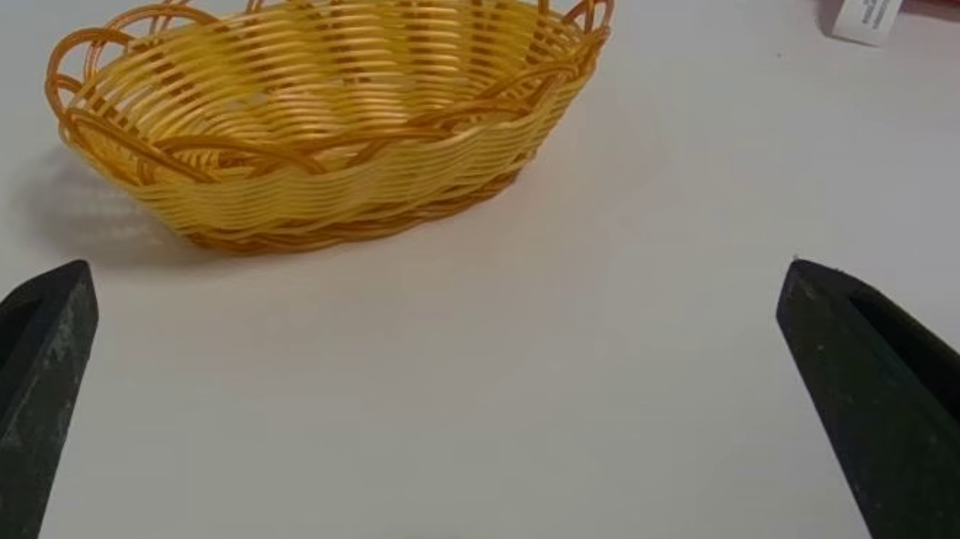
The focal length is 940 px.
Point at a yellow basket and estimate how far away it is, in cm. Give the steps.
Location: (338, 147)
Endpoints: (84, 155), (608, 35)
Size in the image = √((608 - 84)² + (155 - 35)²) = 538 px
Physical size ≈ 16.8 cm
Distance = focal length · physical size / size in the image = 940 · 16.8 / 538 = 29.4 cm
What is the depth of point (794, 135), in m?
0.33
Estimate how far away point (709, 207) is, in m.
0.30
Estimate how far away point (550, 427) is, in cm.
24.1
